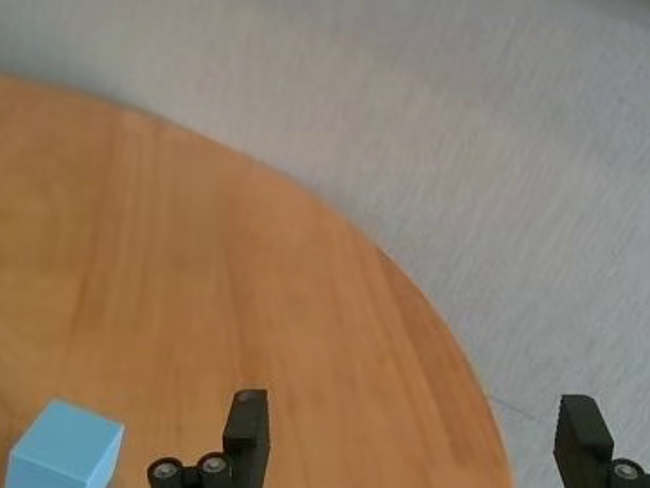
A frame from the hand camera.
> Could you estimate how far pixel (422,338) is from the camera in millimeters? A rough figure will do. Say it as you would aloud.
four hundred forty-seven millimetres
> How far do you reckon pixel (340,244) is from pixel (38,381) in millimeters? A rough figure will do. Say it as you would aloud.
two hundred forty millimetres
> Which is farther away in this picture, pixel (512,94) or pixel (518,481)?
pixel (518,481)
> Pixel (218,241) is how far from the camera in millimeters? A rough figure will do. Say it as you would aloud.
four hundred seventy-one millimetres
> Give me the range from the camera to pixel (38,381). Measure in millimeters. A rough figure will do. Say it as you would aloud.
three hundred thirty millimetres
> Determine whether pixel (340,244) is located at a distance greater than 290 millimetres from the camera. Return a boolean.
true
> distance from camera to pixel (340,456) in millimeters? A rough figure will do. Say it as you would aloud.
three hundred forty-five millimetres
